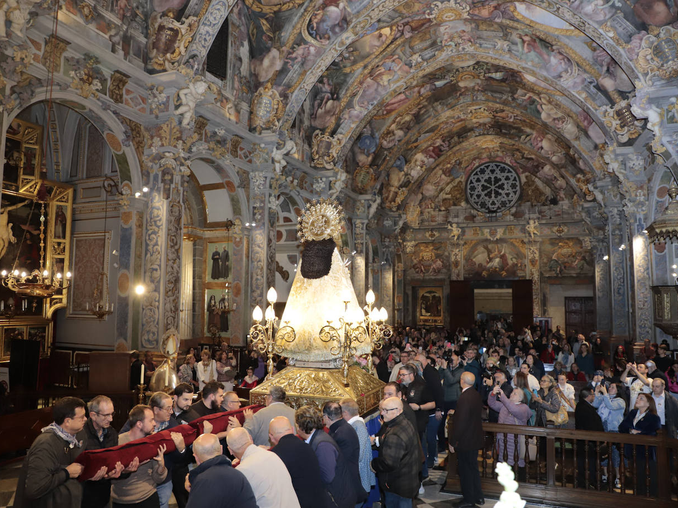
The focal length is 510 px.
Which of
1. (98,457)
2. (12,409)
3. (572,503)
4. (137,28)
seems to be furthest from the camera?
(137,28)

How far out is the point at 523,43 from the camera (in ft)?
50.4

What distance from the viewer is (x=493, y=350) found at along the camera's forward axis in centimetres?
1197

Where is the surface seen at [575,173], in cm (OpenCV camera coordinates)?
(1034, -351, 2225)

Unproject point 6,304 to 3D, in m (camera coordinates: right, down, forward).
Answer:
(-7.94, 1.20, 12.03)

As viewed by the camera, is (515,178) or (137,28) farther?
(515,178)

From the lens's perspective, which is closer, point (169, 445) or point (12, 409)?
point (169, 445)

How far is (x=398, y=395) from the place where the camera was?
5.42 metres

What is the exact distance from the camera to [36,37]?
26.8 feet

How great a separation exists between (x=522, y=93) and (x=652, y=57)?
8351 millimetres

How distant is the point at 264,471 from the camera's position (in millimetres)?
3179

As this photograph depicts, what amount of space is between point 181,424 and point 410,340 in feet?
46.7

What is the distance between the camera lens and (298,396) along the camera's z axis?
19.1ft

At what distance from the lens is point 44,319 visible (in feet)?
41.3

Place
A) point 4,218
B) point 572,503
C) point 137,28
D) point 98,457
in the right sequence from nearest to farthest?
point 98,457 < point 572,503 < point 137,28 < point 4,218

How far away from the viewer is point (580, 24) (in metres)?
11.9

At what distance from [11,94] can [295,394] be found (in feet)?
20.4

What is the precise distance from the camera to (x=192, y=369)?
1043cm

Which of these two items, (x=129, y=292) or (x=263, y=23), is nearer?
(x=129, y=292)

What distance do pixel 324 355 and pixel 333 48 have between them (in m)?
10.1

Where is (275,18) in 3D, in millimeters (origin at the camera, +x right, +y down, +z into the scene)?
(-1671, -6223, 13368)

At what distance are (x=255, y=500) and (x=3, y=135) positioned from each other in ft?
22.7

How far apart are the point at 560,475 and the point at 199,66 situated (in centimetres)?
988
